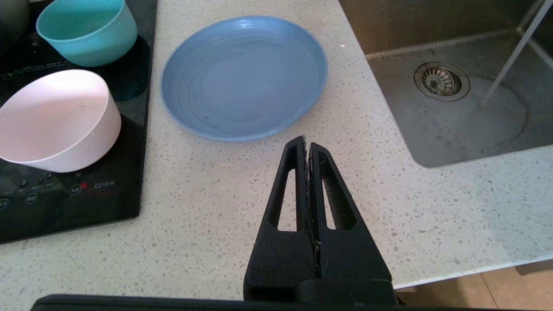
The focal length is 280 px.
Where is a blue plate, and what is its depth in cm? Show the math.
Location: (244, 74)
Edges: (162, 99), (325, 58)
Size in pixels = √((325 - 162)² + (99 - 58)²) = 168 px
Physical size ≈ 19.8 cm
Distance from the camera = focal length × physical size / size in pixels = 280 × 19.8 / 168 = 33.0 cm
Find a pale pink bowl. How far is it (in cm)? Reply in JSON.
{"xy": [60, 117], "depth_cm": 33.2}
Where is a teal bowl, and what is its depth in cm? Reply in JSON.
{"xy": [98, 38], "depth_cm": 34.2}
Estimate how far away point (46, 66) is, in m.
0.392
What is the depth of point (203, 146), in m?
0.315
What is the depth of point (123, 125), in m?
0.332
